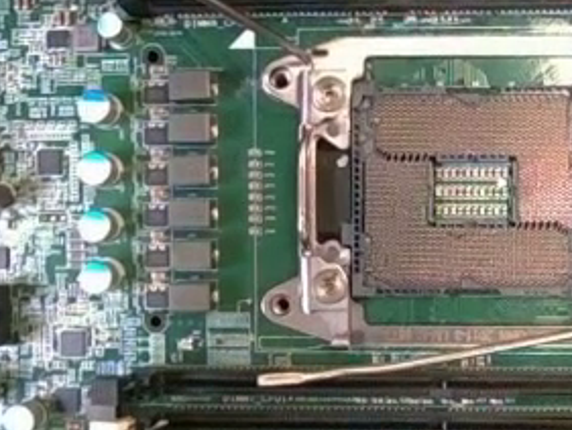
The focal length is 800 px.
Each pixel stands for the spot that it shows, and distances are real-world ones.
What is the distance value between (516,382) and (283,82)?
9.5 cm

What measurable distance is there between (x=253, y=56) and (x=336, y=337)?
0.073 metres

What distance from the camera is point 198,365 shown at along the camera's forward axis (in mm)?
204

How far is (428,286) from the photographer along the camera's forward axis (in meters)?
0.195

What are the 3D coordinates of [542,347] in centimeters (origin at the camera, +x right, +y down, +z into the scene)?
(6.4, 3.3, 19.3)

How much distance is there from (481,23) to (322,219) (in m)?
0.062

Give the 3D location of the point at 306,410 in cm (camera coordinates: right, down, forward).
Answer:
(0.5, 4.9, 19.9)

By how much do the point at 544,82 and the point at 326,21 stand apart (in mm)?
56

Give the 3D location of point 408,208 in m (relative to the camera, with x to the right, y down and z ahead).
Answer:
(0.030, -0.001, 0.197)

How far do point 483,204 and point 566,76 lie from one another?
0.037 metres

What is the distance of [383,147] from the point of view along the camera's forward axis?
0.198m

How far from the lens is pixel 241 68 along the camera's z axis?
0.206 m

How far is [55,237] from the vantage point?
21.0 centimetres

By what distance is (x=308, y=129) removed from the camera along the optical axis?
0.198m

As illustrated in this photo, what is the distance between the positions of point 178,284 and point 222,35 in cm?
6.3

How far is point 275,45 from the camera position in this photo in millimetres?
205

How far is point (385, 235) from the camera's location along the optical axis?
0.197 meters

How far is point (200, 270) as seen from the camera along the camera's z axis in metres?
0.202
